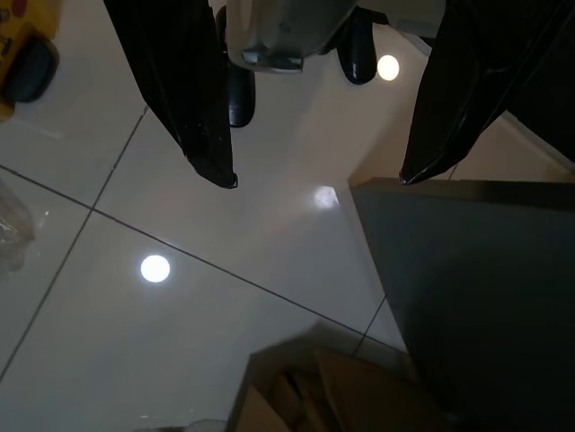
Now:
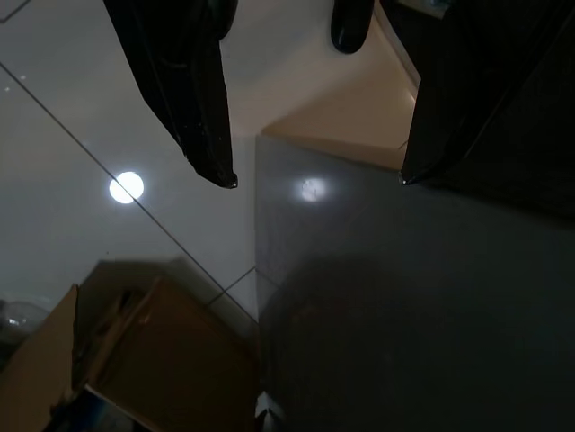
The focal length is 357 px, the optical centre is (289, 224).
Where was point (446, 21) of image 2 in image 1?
on the gripper
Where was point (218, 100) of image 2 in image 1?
on the gripper
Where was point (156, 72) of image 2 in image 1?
on the gripper
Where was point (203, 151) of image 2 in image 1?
on the gripper
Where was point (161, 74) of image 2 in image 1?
on the gripper
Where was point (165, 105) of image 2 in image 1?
on the gripper
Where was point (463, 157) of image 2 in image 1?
on the gripper
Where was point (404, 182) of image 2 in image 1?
on the gripper
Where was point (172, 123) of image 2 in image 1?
on the gripper
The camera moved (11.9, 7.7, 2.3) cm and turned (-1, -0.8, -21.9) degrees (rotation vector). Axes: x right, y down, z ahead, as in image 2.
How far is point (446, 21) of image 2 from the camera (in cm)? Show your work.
Same point in image 1: it moves with the camera, so can't triangulate
Estimated depth ~ 8.0 cm
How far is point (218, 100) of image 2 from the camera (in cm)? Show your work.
Same point in image 1: it moves with the camera, so can't triangulate
Estimated depth ~ 8.4 cm
